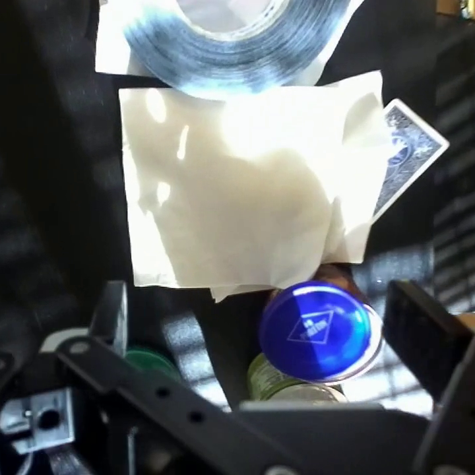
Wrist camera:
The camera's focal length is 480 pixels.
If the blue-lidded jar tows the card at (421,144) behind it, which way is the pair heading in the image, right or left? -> left
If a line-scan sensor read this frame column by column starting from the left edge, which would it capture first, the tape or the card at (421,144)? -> the tape
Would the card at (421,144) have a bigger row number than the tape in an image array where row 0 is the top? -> yes
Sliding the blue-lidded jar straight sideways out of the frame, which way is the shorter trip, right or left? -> right
